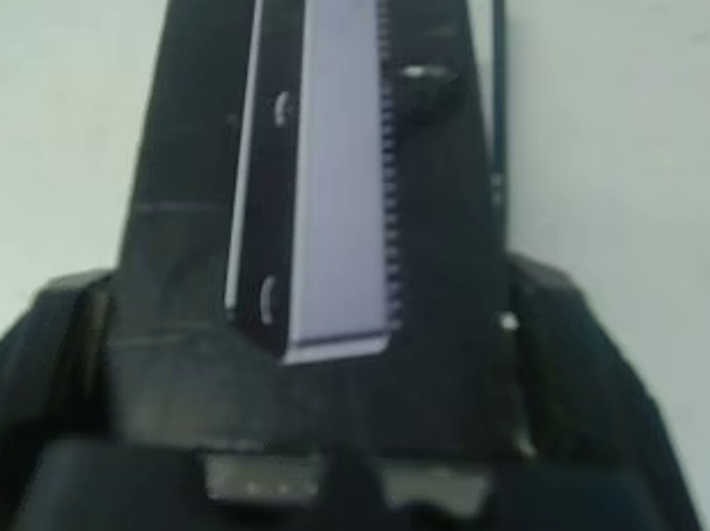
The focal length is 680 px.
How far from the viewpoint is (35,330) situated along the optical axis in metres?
0.08

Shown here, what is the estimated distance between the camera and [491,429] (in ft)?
0.26

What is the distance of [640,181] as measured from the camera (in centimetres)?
18.1

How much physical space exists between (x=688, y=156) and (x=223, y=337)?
0.484ft

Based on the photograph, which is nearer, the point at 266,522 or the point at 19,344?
the point at 266,522

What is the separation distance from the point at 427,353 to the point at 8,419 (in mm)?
50

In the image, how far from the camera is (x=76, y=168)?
177 mm

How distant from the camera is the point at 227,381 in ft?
0.27

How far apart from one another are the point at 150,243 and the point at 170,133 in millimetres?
21

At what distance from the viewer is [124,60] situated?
0.638ft

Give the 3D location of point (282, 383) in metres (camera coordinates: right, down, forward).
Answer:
(-0.009, 0.015, 0.082)

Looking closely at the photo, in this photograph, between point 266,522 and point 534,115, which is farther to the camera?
point 534,115

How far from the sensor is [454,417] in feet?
0.26

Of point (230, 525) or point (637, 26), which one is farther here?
point (637, 26)

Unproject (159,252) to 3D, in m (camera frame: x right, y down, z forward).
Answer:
(-0.027, -0.002, 0.093)

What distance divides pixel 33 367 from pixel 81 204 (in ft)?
0.34

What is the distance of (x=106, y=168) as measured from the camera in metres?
0.18

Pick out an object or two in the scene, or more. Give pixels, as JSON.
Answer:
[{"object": "lid", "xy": [312, 170]}]
